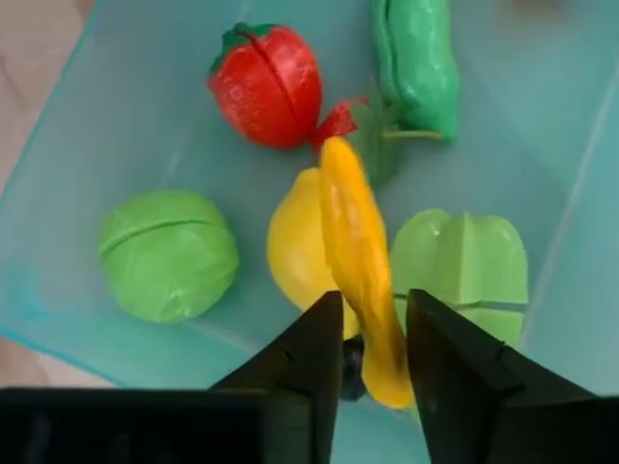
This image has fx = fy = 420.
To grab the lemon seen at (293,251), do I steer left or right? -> left
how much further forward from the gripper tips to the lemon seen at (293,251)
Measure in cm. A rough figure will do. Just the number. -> 4
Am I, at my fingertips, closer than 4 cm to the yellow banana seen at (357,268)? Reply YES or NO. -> YES.
